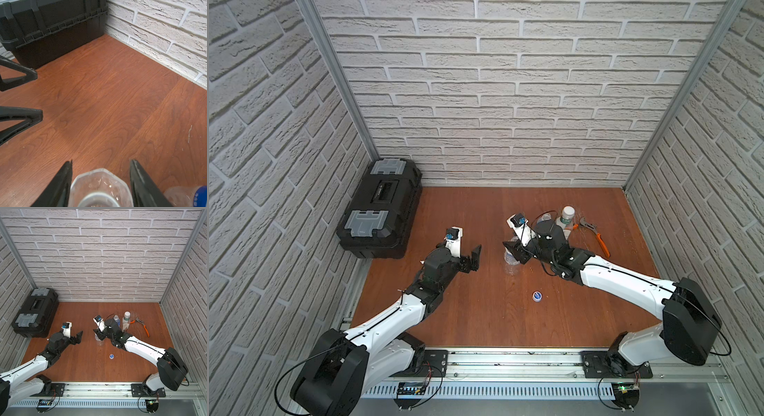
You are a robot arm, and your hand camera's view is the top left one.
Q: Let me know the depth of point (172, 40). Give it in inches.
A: 16.0
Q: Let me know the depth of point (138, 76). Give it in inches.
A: 16.5
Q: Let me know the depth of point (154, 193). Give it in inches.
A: 2.5
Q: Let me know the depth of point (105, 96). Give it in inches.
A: 14.4
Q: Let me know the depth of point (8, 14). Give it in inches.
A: 11.3
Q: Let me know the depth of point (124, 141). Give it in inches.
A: 11.5
